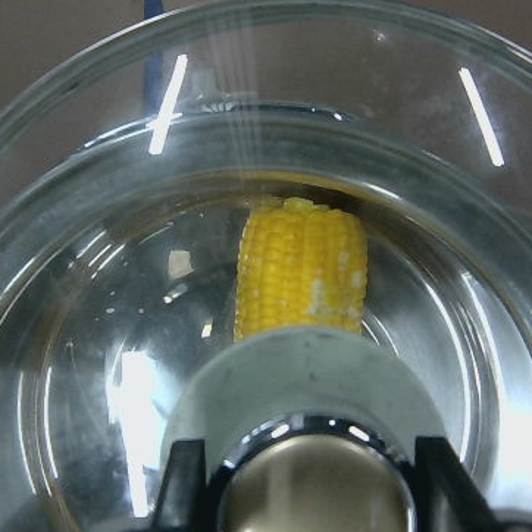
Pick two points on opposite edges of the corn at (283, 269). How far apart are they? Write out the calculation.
Actual span ≈ 4.9 cm
Edge pixels: (238, 269), (366, 269)
Span in pixels = 366 − 238 = 128 px
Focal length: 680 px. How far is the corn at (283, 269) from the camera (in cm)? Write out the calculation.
Distance = focal length × actual span ÷ span in pixels = 680 × 4.9 ÷ 128 = 26.0 cm
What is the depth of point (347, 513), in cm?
13.4
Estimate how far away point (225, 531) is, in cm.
13.6
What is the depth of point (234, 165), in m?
0.23
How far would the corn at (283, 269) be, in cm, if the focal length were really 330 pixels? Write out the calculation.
Distance = focal length × actual span ÷ span in pixels = 330 × 4.9 ÷ 128 = 12.6 cm
